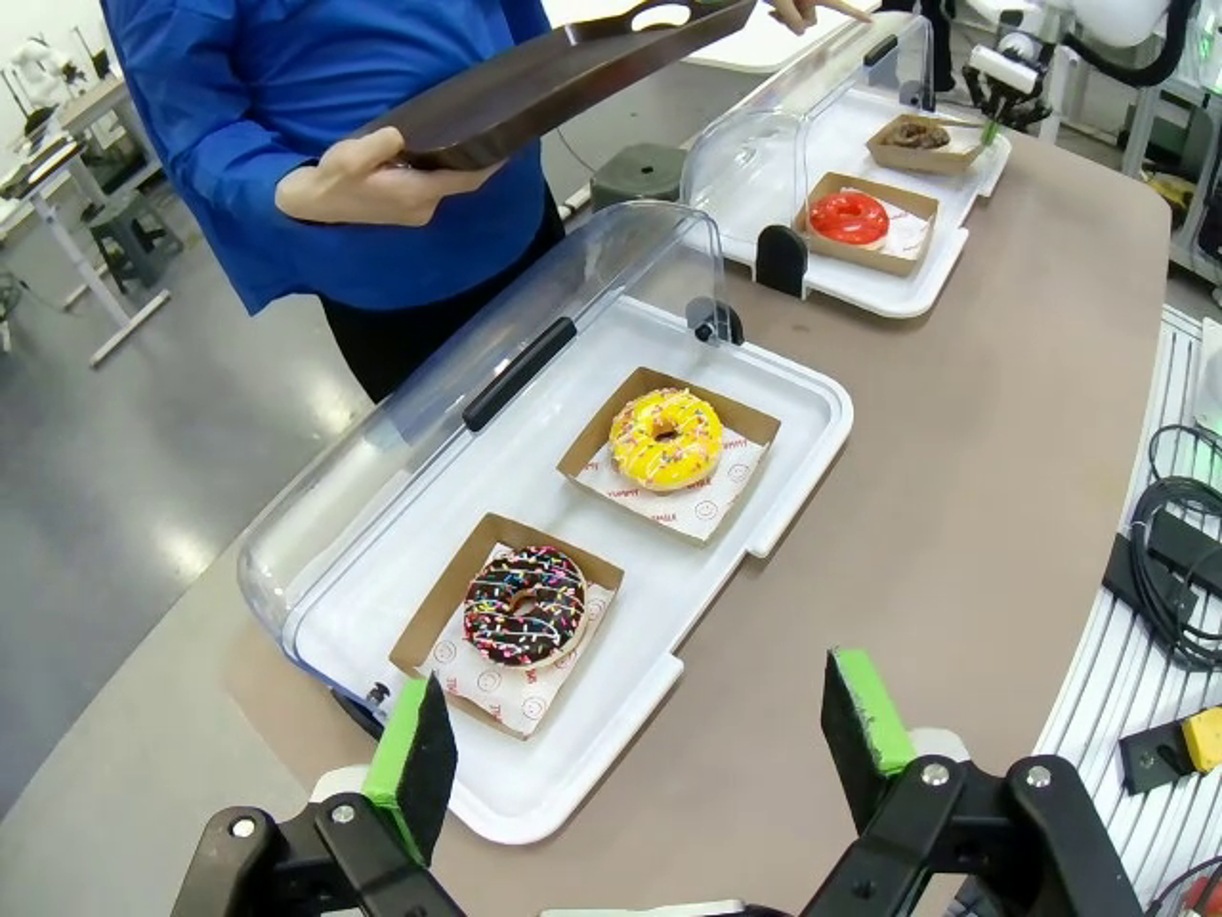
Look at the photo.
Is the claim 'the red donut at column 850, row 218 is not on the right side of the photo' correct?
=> no
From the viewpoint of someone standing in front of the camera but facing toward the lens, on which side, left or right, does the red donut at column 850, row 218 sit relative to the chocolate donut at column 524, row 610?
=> left
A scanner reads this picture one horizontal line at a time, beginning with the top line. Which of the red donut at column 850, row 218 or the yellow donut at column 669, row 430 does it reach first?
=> the red donut
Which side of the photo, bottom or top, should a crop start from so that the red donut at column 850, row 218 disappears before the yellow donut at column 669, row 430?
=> top
